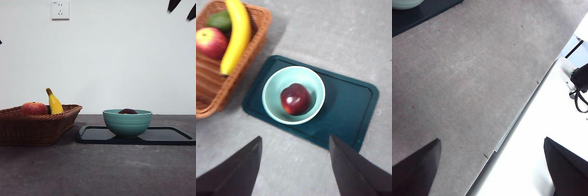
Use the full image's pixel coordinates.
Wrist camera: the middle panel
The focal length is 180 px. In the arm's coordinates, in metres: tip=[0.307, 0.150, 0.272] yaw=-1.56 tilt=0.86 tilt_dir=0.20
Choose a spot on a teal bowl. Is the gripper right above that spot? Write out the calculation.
Teal bowl: at (273, 91)
Where the gripper would land: (323, 174)
Error right in the picture: about -0.089 m
Error up in the picture: about 0.154 m
Picture right, in the arm's axes = (cos(yaw), sin(yaw)) = (cos(-1.56), sin(-1.56)) = (0.011, -1.000)
Picture up, in the arm's axes = (-sin(yaw), cos(yaw)) = (1.000, 0.011)
Move = error right * picture right + error up * picture up = -0.089 * (0.011, -1.000) + 0.154 * (1.000, 0.011) = (0.153, 0.091) m
New position = tip + move = (0.307, 0.150) + (0.153, 0.091) = (0.460, 0.241) m
Length of the move = sqrt(0.153^2 + 0.091^2) = 0.178 m
Lined up (within 0.02 m)? 0.178 >= 0.02, so no
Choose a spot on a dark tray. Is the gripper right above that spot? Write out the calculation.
Dark tray: at (353, 106)
Where the gripper would land: (323, 174)
Error right in the picture: about 0.069 m
Error up in the picture: about 0.127 m
Picture right, in the arm's axes = (cos(yaw), sin(yaw)) = (cos(-1.56), sin(-1.56)) = (0.011, -1.000)
Picture up, in the arm's axes = (-sin(yaw), cos(yaw)) = (1.000, 0.011)
Move = error right * picture right + error up * picture up = 0.069 * (0.011, -1.000) + 0.127 * (1.000, 0.011) = (0.128, -0.068) m
New position = tip + move = (0.307, 0.150) + (0.128, -0.068) = (0.435, 0.082) m
Length of the move = sqrt(0.128^2 + (-0.068)^2) = 0.145 m
Lined up (within 0.02 m)? 0.145 >= 0.02, so no
